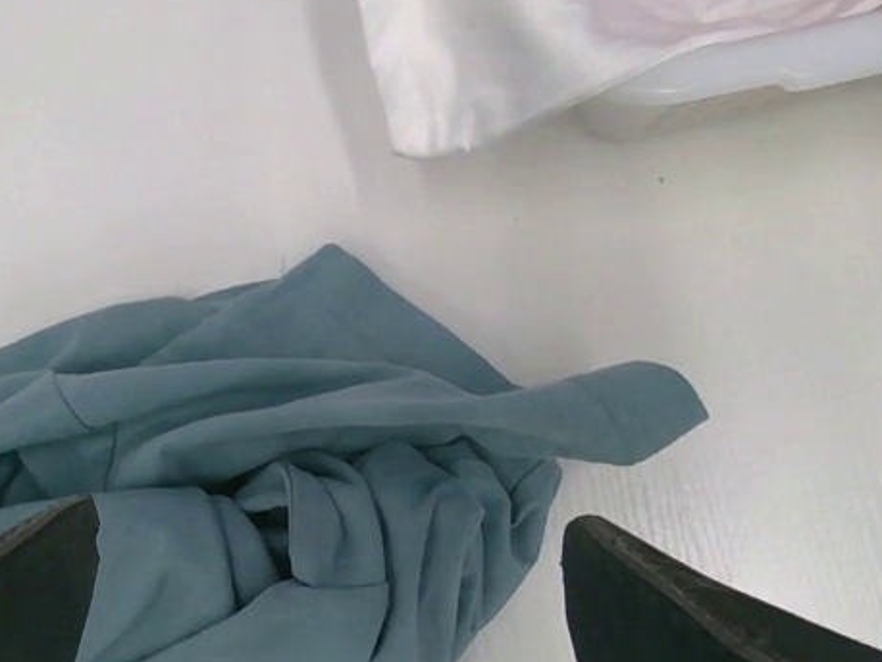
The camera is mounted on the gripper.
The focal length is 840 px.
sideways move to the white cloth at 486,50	Right: 46 mm.
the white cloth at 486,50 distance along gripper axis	167 mm.
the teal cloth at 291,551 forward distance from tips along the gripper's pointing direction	50 mm.
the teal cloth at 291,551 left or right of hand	Left.
